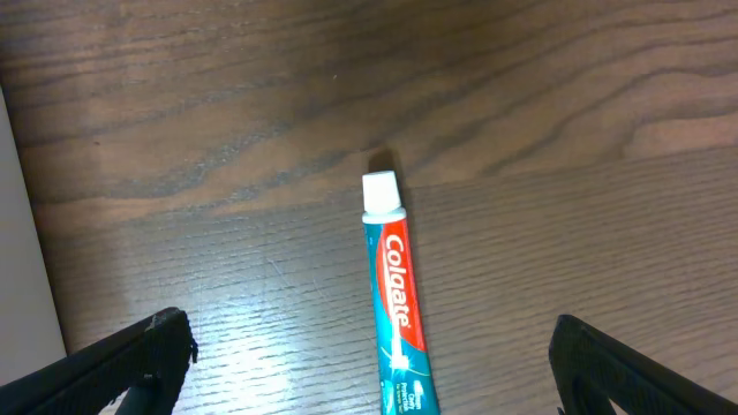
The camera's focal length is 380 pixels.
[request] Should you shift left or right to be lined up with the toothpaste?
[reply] right
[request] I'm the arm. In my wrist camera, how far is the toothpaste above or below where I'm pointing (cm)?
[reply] down by 9.2
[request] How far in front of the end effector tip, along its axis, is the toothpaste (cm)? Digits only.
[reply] 6.7
